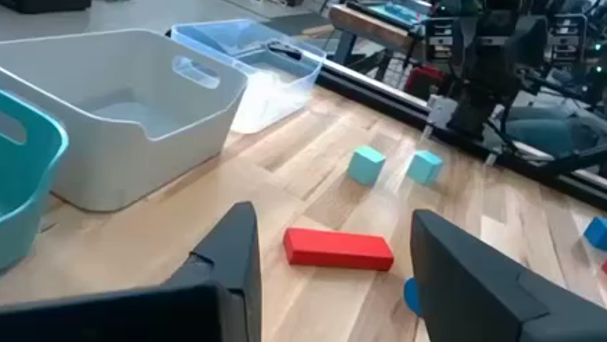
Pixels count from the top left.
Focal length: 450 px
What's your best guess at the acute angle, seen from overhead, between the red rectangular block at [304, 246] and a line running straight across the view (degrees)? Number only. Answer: 11
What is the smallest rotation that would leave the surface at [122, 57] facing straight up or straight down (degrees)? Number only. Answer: 86
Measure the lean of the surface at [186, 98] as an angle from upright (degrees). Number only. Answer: 9
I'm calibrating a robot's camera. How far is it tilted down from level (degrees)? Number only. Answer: 28
